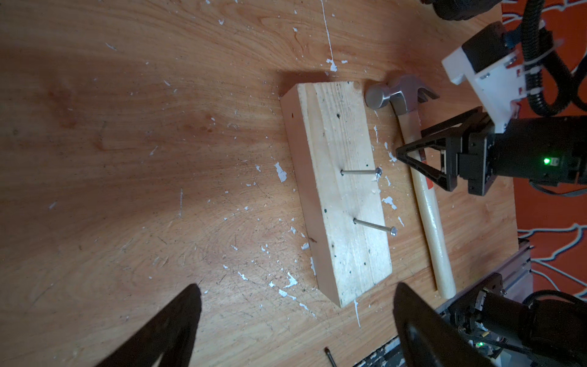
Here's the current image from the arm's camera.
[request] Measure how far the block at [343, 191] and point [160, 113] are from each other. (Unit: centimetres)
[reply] Approx. 17.2 centimeters
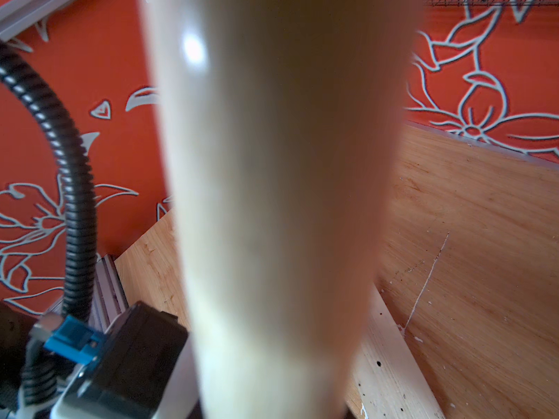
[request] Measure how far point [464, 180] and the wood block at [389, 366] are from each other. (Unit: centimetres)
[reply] Approx. 33.1 centimeters
